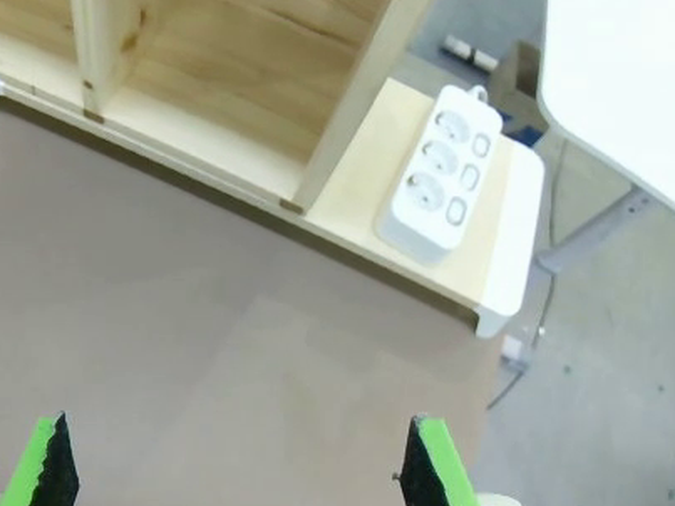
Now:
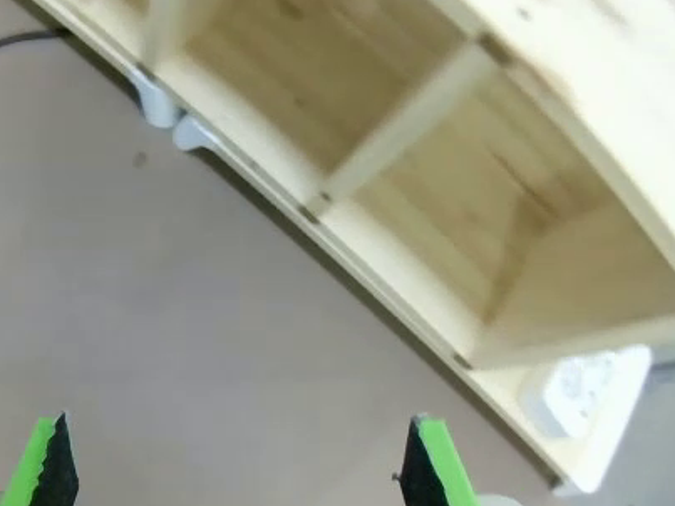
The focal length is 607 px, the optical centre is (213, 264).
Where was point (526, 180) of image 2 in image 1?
[313, 23]
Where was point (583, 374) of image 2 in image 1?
[441, 183]
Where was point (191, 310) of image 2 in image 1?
[17, 240]
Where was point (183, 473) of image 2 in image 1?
[39, 394]
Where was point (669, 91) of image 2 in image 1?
out of view
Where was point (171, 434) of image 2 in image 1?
[20, 359]
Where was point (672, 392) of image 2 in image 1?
[664, 265]
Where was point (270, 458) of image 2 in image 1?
[125, 360]
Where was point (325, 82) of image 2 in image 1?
hidden
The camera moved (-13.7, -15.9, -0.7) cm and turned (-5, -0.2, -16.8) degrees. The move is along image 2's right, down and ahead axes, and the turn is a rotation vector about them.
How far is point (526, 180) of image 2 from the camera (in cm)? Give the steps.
Same point in image 1: (313, 23)
Lens distortion: too large to triangulate
Depth by eye ≈ 54.0 cm
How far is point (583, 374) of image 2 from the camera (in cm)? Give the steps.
Same point in image 1: (441, 183)
Lens distortion: too large to triangulate
Depth by eye ≈ 50.3 cm
